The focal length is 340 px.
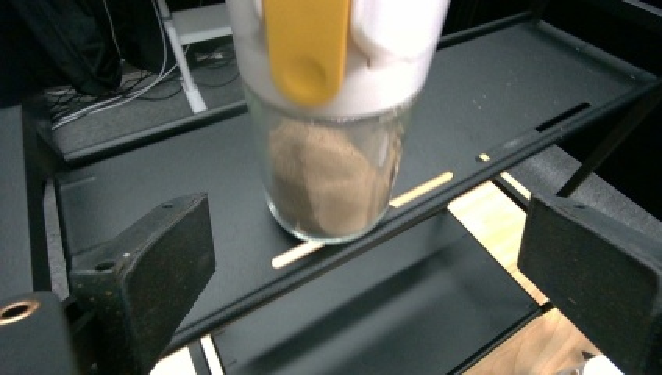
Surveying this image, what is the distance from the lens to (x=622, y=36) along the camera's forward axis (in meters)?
1.043

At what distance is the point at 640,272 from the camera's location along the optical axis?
6.2 centimetres

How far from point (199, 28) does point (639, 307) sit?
6.522 feet

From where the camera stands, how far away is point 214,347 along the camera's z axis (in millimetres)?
400

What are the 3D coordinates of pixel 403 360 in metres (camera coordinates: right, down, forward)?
(0.084, 0.201, 0.394)

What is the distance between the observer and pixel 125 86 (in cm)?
189.6

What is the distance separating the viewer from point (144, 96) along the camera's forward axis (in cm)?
185.9

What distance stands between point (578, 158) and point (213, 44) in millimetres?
2031

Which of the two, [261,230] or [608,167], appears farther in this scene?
[608,167]

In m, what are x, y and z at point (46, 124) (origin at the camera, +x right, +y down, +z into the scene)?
(-1.362, -0.304, 1.605)

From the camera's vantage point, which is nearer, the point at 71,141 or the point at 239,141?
the point at 239,141

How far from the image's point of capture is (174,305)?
7.8 cm

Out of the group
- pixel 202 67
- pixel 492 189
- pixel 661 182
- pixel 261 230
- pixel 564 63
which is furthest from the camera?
pixel 202 67

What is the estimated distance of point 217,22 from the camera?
1732 mm

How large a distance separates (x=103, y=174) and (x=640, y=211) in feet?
4.496

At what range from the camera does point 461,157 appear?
0.218 meters

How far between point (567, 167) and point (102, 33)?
2.104 meters

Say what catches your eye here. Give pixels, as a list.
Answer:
- glass jar (331, 167)
